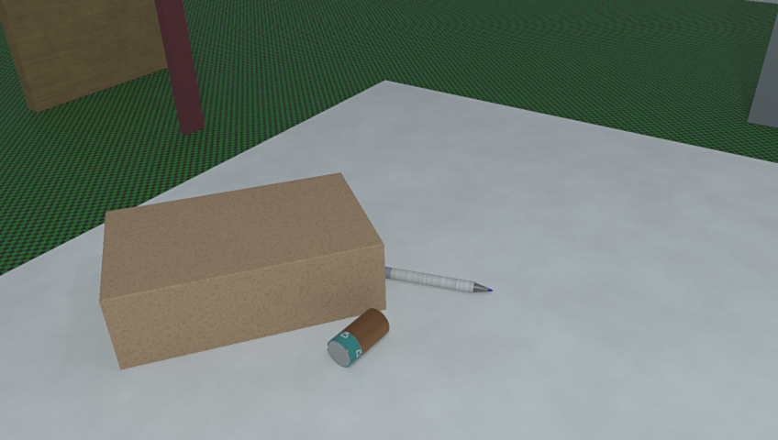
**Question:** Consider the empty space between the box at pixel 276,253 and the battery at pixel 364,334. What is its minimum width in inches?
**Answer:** 0.7 in

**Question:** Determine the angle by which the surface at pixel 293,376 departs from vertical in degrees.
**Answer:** 90 degrees

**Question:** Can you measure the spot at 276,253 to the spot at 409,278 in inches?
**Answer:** 5.4 in

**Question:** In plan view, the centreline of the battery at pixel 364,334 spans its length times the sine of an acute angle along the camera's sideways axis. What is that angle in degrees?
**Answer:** 38 degrees

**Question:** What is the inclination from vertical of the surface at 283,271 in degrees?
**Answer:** 0 degrees

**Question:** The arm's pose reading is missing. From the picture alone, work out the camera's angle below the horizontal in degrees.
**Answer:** 31 degrees

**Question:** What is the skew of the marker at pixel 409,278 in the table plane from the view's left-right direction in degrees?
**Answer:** 18 degrees

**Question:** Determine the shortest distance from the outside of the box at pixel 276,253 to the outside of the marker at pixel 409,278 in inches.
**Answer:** 0.4 in

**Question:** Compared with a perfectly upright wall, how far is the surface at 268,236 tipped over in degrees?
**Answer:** 90 degrees

